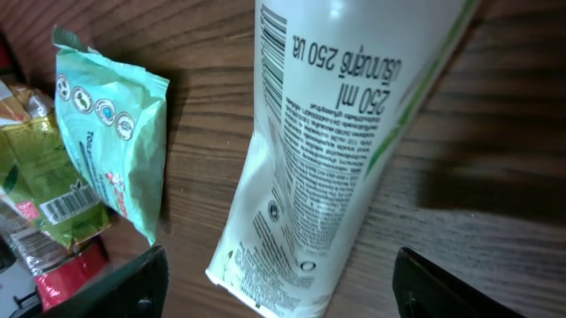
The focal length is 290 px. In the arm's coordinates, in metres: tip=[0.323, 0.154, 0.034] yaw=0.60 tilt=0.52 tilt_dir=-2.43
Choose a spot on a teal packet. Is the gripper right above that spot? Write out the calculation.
Teal packet: pixel (110, 107)
Going straight down, the gripper lands at: (328, 197)
Offset right in the image ≈ -0.113 m
Offset up in the image ≈ 0.030 m
Image right, in the arm's axes = (cos(yaw), sin(yaw)) = (cos(0.60), sin(0.60)) = (0.825, 0.565)
Image up, in the arm's axes = (-sin(yaw), cos(yaw)) = (-0.565, 0.825)
Move = offset right × image right + offset up × image up = -0.113 × (0.825, 0.565) + 0.030 × (-0.565, 0.825) = (-0.110, -0.039) m
New position = tip + move = (0.323, 0.154) + (-0.110, -0.039) = (0.213, 0.115) m
Length of the move = √((-0.110)² + (-0.039)²) = 0.117 m
Lined up (within 0.02 m)? 0.117 ≥ 0.02, so no
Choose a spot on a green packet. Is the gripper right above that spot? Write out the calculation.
Green packet: pixel (46, 191)
Going straight down, the gripper lands at: (328, 197)
Offset right in the image ≈ -0.215 m
Offset up in the image ≈ -0.050 m, after correcting for the viewing angle (in raw pixels, the point is above the landing spot)
Image right, in the arm's axes = (cos(yaw), sin(yaw)) = (cos(0.60), sin(0.60)) = (0.825, 0.565)
Image up, in the arm's axes = (-sin(yaw), cos(yaw)) = (-0.565, 0.825)
Move = offset right × image right + offset up × image up = -0.215 × (0.825, 0.565) + (-0.050) × (-0.565, 0.825) = (-0.149, -0.163) m
New position = tip + move = (0.323, 0.154) + (-0.149, -0.163) = (0.174, -0.009) m
Length of the move = √((-0.149)² + (-0.163)²) = 0.221 m
Lined up (within 0.02 m)? 0.221 ≥ 0.02, so no
